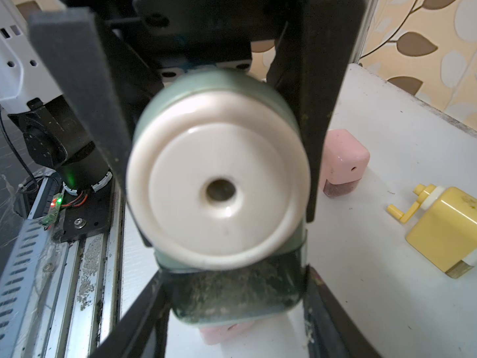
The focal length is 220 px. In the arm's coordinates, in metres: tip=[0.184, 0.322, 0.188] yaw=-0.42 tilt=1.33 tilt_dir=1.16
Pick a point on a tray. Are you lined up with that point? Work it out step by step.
Tray: pixel (275, 307)
Going straight down, the gripper lands at: (238, 283)
Gap right in the image: about 0.016 m
Gap up in the image: about -0.006 m
Image right, in the arm's axes = (cos(yaw), sin(yaw)) = (cos(-0.42), sin(-0.42)) = (0.913, -0.408)
Image up, in the arm's axes = (-sin(yaw), cos(yaw)) = (0.408, 0.913)
Move = gap right * image right + gap up * image up = 0.016 * (0.913, -0.408) + (-0.006) * (0.408, 0.913) = (0.012, -0.012) m
Goal = tip + move = (0.184, 0.322) + (0.012, -0.012) = (0.196, 0.310) m
Length of the move = sqrt(0.012^2 + (-0.012)^2) = 0.017 m
Lined up (within 0.02 m)? 0.017 < 0.02, so yes
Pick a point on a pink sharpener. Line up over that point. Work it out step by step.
Pink sharpener: pixel (342, 161)
Going straight down, the gripper lands at: (238, 283)
Gap right in the image: about 0.142 m
Gap up in the image: about 0.193 m
Image right, in the arm's axes = (cos(yaw), sin(yaw)) = (cos(-0.42), sin(-0.42)) = (0.913, -0.408)
Image up, in the arm's axes = (-sin(yaw), cos(yaw)) = (0.408, 0.913)
Move = gap right * image right + gap up * image up = 0.142 * (0.913, -0.408) + 0.193 * (0.408, 0.913) = (0.208, 0.118) m
Goal = tip + move = (0.184, 0.322) + (0.208, 0.118) = (0.392, 0.440) m
Length of the move = sqrt(0.208^2 + 0.118^2) = 0.239 m
Lined up before moving (within 0.02 m)? 0.239 >= 0.02, so no
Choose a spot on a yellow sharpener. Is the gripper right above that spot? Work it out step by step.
Yellow sharpener: pixel (459, 230)
Going straight down, the gripper lands at: (238, 283)
Gap right in the image: about 0.241 m
Gap up in the image: about 0.099 m
Image right, in the arm's axes = (cos(yaw), sin(yaw)) = (cos(-0.42), sin(-0.42)) = (0.913, -0.408)
Image up, in the arm's axes = (-sin(yaw), cos(yaw)) = (0.408, 0.913)
Move = gap right * image right + gap up * image up = 0.241 * (0.913, -0.408) + 0.099 * (0.408, 0.913) = (0.260, -0.008) m
Goal = tip + move = (0.184, 0.322) + (0.260, -0.008) = (0.444, 0.314) m
Length of the move = sqrt(0.260^2 + (-0.008)^2) = 0.260 m
Lined up (within 0.02 m)? 0.260 >= 0.02, so no
